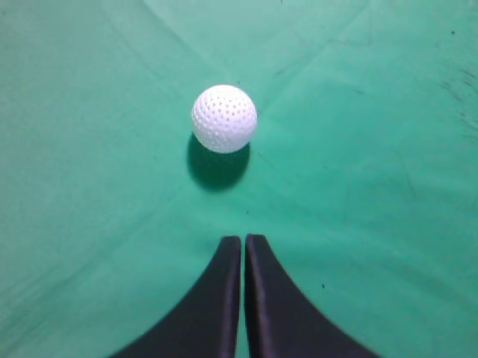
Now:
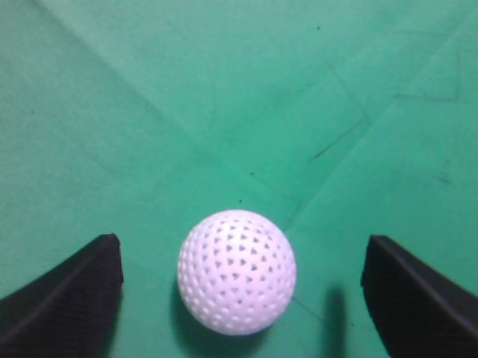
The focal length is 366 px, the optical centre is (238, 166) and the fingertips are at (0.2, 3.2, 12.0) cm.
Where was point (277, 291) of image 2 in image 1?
[243, 124]
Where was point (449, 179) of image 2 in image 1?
[363, 91]
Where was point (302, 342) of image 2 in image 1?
[264, 179]
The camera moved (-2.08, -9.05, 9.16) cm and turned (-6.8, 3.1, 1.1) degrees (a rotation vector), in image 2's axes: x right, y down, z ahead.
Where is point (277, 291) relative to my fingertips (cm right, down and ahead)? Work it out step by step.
In image 1: (243, 124)
Lens distortion: small
With the camera's turn undone = (243, 124) rotated by (6.8, -3.1, -1.1) degrees = (222, 79)
Parallax in y = 79 - 291 = -212 px
Pixels from centre = 79 - 166 = -87 px
Depth = (focal length * move down - pixels from centre * move ahead) / parallax = (366 * (-9.05) - (-87) * 9.16) / (-212) = (-3312.3 - (-796.92)) / (-212) = -2515.38 / (-212) = 11.9 cm
Right of the camera = (x - centre x) * depth / focal length = (277 - 238) * 11.9 / 366 = 1.3 cm
Down from the camera = (y - centre y) * depth / focal length = (291 - 166) * 11.9 / 366 = 4.1 cm
From the fingertips = (right, down, depth) - fingertips = (1.3, 4.1, 11.9) - (0.2, 3.2, 12.0) = (1.1, 0.9, -0.1) cm
Would closing now pinch that exact spot? yes
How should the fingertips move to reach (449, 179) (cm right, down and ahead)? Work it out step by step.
In image 1: (363, 91)
Lens distortion: small
With the camera's turn undone = (363, 91) rotated by (6.8, -3.1, -1.1) degrees = (343, 44)
Parallax in y = 44 - 179 = -135 px
Pixels from centre = 44 - 166 = -122 px
Depth = (focal length * move down - pixels from centre * move ahead) / parallax = (366 * (-9.05) - (-122) * 9.16) / (-135) = (-3312.3 - (-1117.52)) / (-135) = -2194.78 / (-135) = 16.3 cm
Right of the camera = (x - centre x) * depth / focal length = (449 - 238) * 16.3 / 366 = 9.4 cm
Down from the camera = (y - centre y) * depth / focal length = (179 - 166) * 16.3 / 366 = 0.6 cm
From the fingertips = (right, down, depth) - fingertips = (9.4, 0.6, 16.3) - (0.2, 3.2, 12.0) = (9.2, -2.6, 4.3) cm
Would closing now pinch that exact spot? no
